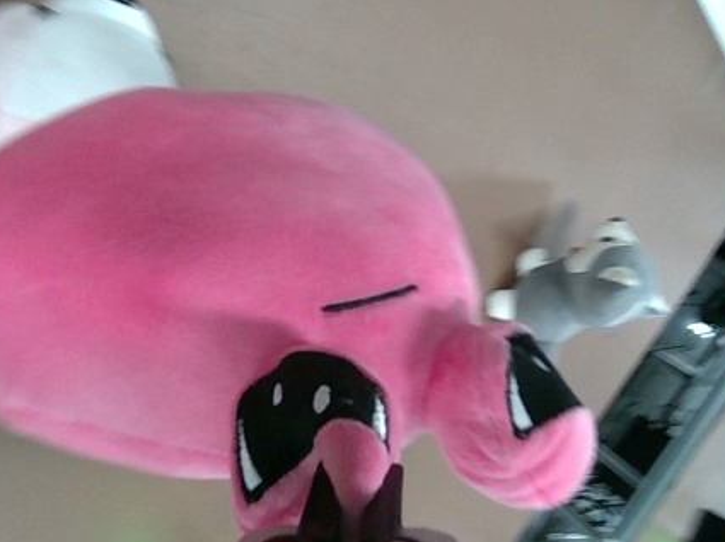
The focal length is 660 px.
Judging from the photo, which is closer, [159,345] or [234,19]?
[159,345]

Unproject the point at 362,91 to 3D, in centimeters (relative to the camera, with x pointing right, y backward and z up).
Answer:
(0.1, -61.7, 16.7)

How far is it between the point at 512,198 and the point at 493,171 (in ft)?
0.197

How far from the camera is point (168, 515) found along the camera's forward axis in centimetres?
72.7

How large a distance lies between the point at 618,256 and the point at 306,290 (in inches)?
26.23

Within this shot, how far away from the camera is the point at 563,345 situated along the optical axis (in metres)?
1.035

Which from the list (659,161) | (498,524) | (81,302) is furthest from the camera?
(498,524)

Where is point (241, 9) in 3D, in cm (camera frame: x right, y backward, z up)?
(-9.4, -52.1, 20.4)

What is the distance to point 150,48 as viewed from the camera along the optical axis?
0.361m

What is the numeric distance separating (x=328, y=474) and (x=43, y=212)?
107mm

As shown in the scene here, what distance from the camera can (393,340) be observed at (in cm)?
20.6

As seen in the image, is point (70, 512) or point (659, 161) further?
point (659, 161)

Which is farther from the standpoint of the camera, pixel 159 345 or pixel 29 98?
pixel 29 98

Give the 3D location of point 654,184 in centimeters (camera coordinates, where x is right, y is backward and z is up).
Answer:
(44.4, -98.1, 13.1)

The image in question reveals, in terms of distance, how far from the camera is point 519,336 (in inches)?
8.17

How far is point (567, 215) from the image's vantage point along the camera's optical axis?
2.921 ft

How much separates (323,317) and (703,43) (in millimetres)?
905

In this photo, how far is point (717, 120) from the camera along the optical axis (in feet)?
3.288

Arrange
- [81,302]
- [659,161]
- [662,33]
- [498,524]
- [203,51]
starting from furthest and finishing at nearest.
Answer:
[498,524] → [659,161] → [662,33] → [203,51] → [81,302]

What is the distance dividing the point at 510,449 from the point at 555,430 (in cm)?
1.3

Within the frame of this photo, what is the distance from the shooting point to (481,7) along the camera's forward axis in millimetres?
648

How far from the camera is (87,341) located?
0.606 feet

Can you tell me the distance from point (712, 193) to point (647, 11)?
1.449ft
